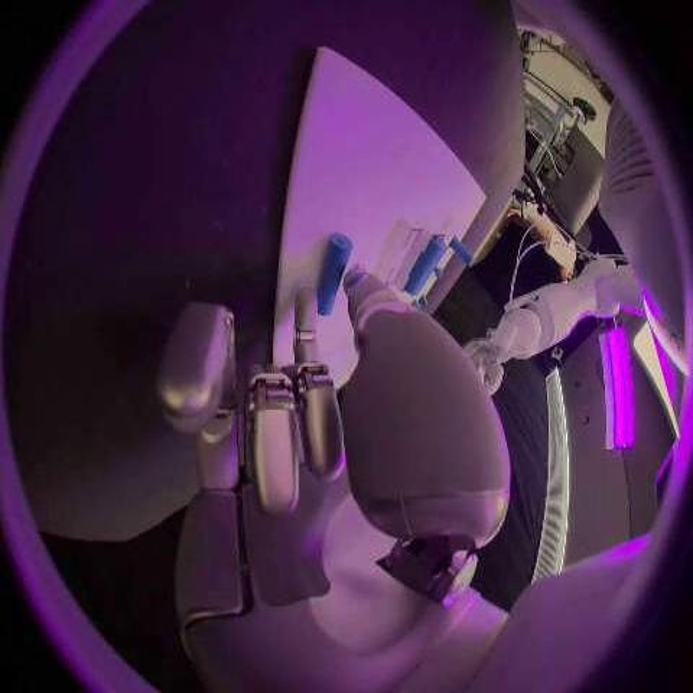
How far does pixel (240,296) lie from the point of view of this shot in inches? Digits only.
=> 4.1
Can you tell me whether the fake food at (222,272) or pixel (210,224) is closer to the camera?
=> Not in this picture.
